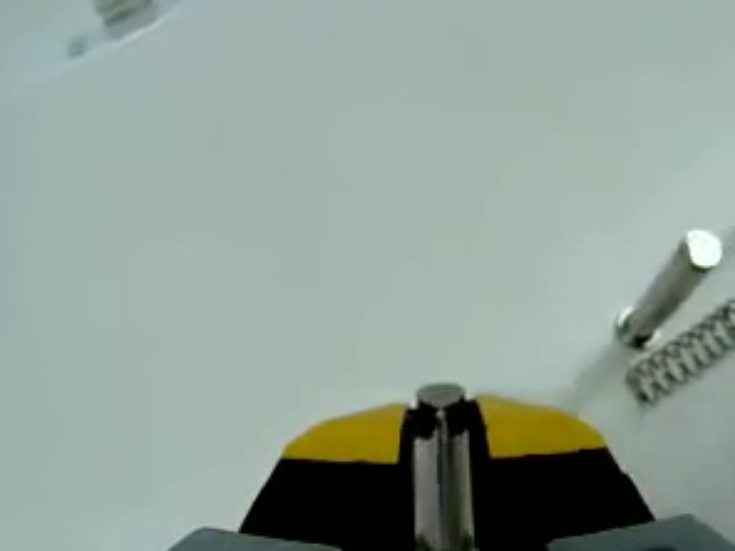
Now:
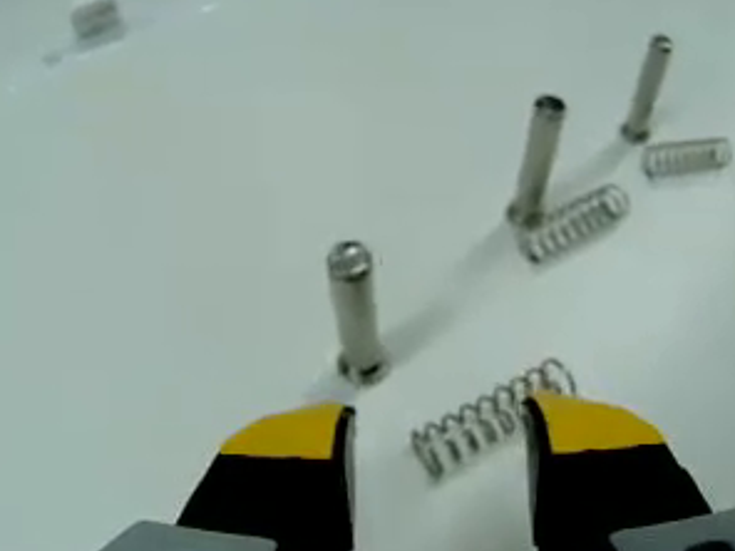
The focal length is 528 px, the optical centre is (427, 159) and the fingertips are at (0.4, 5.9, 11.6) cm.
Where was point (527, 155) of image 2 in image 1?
[656, 283]
